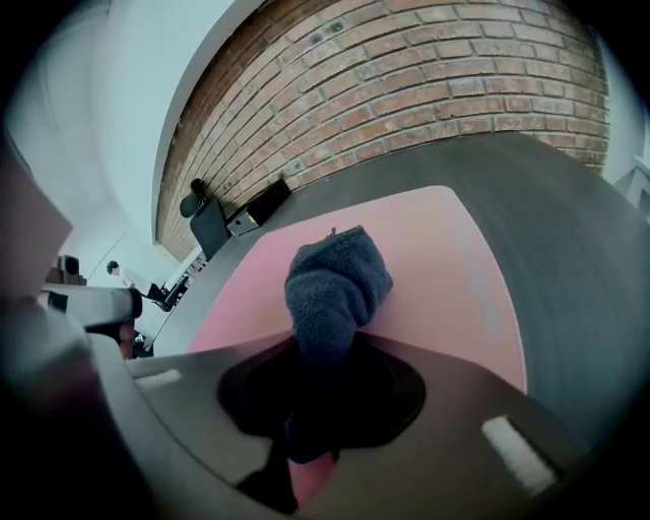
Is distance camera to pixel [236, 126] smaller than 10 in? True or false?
false
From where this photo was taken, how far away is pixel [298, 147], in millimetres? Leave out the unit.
498
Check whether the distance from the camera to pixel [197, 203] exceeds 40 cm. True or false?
true
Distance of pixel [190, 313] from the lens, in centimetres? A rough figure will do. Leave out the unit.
32
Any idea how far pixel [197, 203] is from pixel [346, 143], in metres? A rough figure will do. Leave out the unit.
0.91
